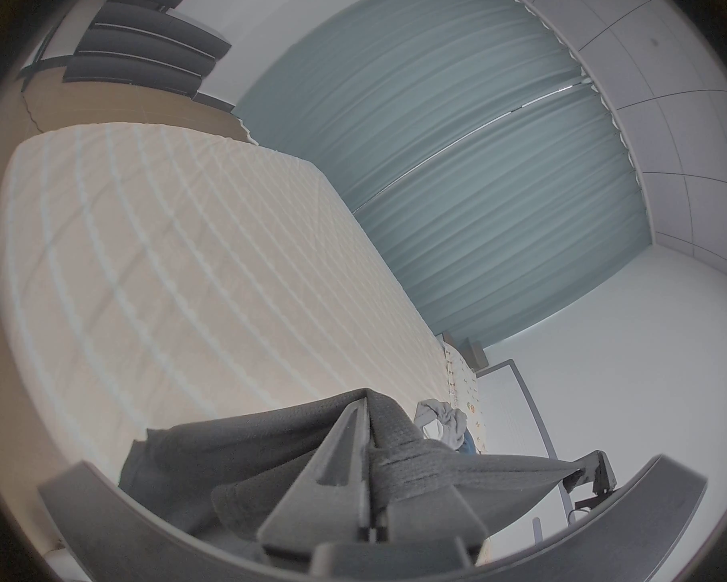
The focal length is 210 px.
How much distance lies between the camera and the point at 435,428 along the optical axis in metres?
0.592

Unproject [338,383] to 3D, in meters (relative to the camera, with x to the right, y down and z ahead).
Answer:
(-0.060, 0.215, 0.460)

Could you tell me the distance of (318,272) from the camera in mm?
637

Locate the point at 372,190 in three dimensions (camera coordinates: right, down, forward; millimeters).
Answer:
(69, -774, 1520)

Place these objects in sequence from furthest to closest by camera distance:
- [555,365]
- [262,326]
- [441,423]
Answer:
[555,365] → [441,423] → [262,326]

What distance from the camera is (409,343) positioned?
3.220 ft

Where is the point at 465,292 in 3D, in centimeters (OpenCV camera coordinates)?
(85.9, 0.6, 164.3)

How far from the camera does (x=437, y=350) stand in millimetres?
1318

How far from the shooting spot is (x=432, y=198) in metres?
1.438

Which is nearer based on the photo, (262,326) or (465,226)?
(262,326)

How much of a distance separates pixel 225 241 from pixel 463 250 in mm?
1577

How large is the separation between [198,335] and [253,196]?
0.442m

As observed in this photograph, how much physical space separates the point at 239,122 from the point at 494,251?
103.55 inches

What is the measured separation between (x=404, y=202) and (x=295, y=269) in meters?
1.236

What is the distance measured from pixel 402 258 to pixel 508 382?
1277 mm

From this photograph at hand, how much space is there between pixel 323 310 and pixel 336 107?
5.551ft

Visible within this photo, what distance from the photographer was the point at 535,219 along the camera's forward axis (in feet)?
4.194

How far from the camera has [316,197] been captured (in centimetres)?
94.5

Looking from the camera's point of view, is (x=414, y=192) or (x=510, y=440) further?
(x=414, y=192)

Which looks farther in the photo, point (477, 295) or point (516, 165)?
point (477, 295)

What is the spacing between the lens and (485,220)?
54.94 inches

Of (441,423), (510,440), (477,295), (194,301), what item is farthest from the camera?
(477,295)

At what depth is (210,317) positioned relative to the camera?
0.294m
